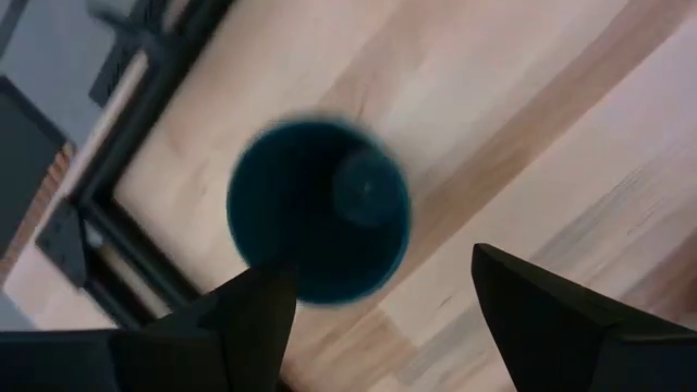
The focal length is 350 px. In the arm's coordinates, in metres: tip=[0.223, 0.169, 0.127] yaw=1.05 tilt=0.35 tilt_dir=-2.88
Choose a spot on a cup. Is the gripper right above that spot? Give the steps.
Cup: at (317, 210)
Where the gripper would land: (397, 239)
Error right in the image ≈ -0.064 m
Error up in the image ≈ -0.002 m
Image right, in the arm's axes = (cos(yaw), sin(yaw)) = (cos(1.05), sin(1.05)) = (0.498, 0.867)
Image up, in the arm's axes = (-sin(yaw), cos(yaw)) = (-0.867, 0.498)
Move = error right × image right + error up × image up = -0.064 × (0.498, 0.867) + (-0.002) × (-0.867, 0.498) = (-0.030, -0.056) m
Target = tip + move = (0.223, 0.169) + (-0.030, -0.056) = (0.193, 0.113) m
Distance to move = √((-0.030)² + (-0.056)²) = 0.064 m
Lined up (within 0.02 m)? 0.064 ≥ 0.02, so no
